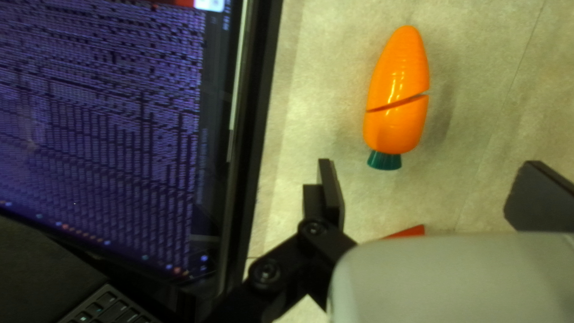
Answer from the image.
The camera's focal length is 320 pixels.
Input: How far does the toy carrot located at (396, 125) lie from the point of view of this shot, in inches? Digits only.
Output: 7.1
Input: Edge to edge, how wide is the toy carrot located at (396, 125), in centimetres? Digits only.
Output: 3.4
